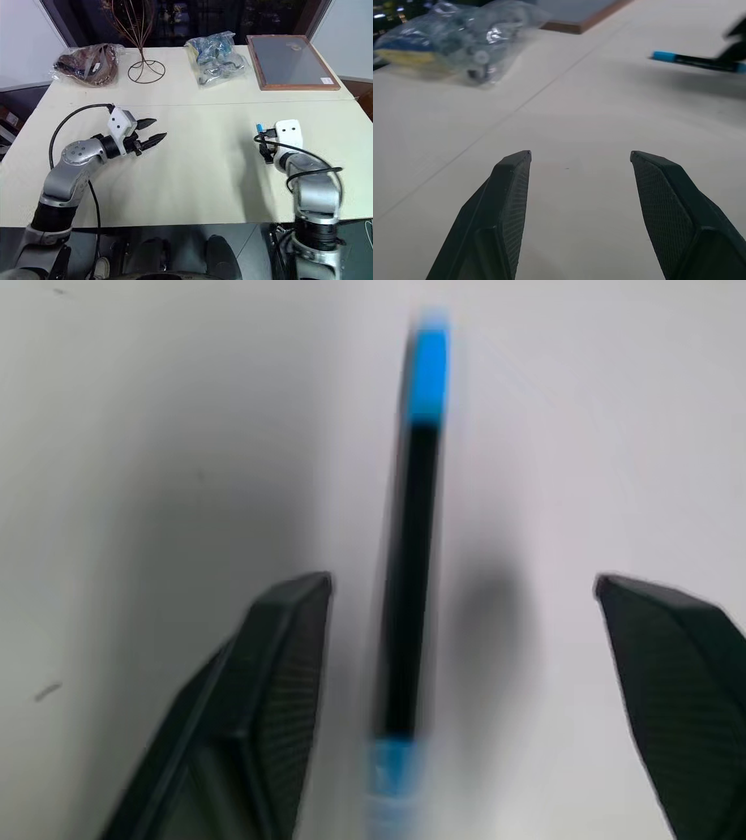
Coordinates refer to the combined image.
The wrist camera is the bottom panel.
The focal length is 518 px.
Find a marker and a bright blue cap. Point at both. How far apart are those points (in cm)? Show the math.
Marker: at (410, 573), depth ≈ 13.2 cm
Bright blue cap: at (427, 370), depth ≈ 15.1 cm
Difference in the image plane ≈ 5.9 cm
Depth difference = 15.1 - 13.2 = 1.9 cm
Straight-line distance = √(difference in the image plane² + depth difference²) = √(5.9² + 1.9²) = 6.2 cm
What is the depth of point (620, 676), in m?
0.092
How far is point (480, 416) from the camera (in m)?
0.150
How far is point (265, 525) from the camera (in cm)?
13.4
